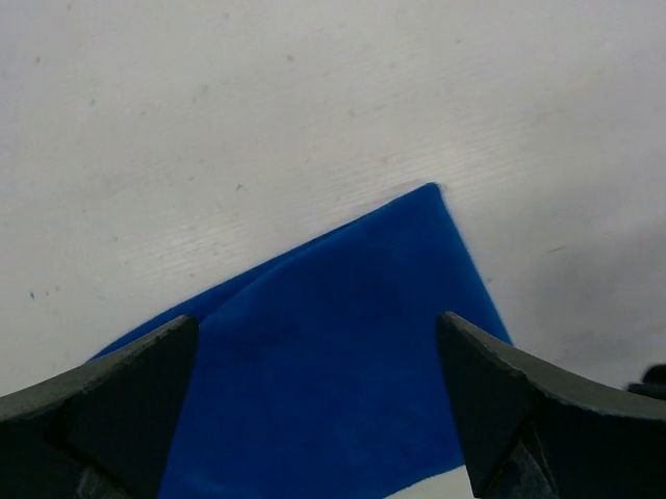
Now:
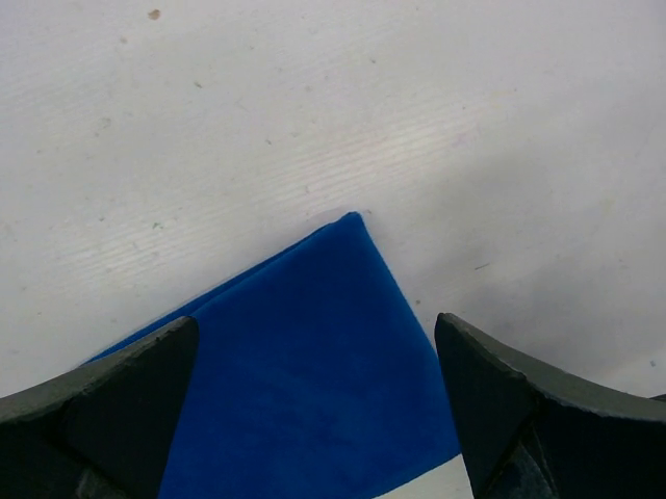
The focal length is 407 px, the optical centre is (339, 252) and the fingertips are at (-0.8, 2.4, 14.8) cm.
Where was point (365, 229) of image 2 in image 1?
[442, 200]
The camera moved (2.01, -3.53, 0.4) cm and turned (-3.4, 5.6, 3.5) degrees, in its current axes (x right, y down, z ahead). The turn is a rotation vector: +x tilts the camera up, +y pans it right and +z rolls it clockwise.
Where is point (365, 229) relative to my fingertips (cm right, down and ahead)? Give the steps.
Match in image 1: (442, 200)
Lens distortion: small
Corrected for the turn = (442, 200) rotated by (3.4, -5.6, -3.5) degrees = (397, 172)
Shift in y = 172 − 229 = -57 px
Pixels from centre = 172 − 252 = -80 px
Depth = (focal length × move down − pixels from centre × move ahead) / shift = (407 × (-3.53) − (-80) × 0.4) / (-57) = (-1436.71 − (-32)) / (-57) = -1404.71 / (-57) = 24.6 cm
Right of the camera = (x − centre x) × depth / focal length = (365 − 339) × 24.6 / 407 = 1.6 cm
Down from the camera = (y − centre y) × depth / focal length = (229 − 252) × 24.6 / 407 = -1.4 cm
From the fingertips = (right, down, depth) − fingertips = (1.6, -1.4, 24.6) − (-0.8, 2.4, 14.8) = (2.4, -3.8, 9.8) cm
Is that point where the fingertips would close? no
